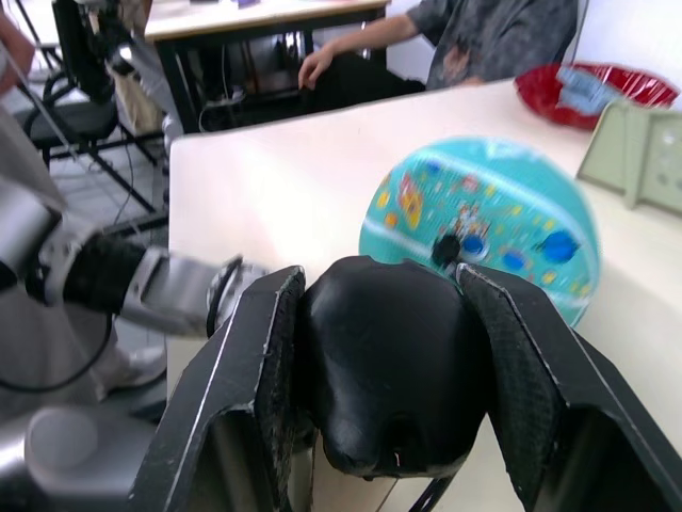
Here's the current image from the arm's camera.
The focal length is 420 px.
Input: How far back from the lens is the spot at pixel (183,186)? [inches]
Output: 22.9 inches
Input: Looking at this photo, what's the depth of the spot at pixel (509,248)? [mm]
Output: 252 millimeters
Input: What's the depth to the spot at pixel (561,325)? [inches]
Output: 2.6 inches
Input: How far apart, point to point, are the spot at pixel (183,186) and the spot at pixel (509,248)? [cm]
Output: 47.1 centimeters
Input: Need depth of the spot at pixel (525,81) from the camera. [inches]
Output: 27.9 inches
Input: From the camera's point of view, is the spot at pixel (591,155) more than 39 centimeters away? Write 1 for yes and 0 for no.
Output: 1
